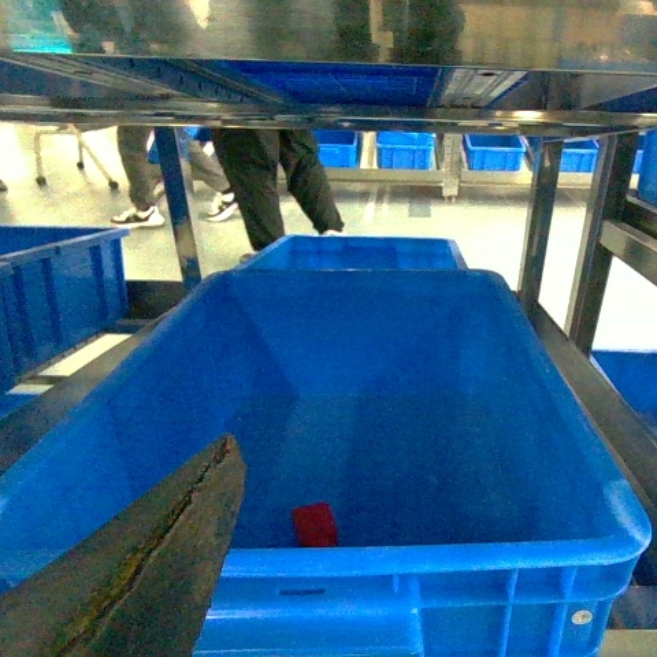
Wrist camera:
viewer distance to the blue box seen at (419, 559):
23.7 cm.
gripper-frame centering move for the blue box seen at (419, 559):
0.7 cm to the left, 13.0 cm down.
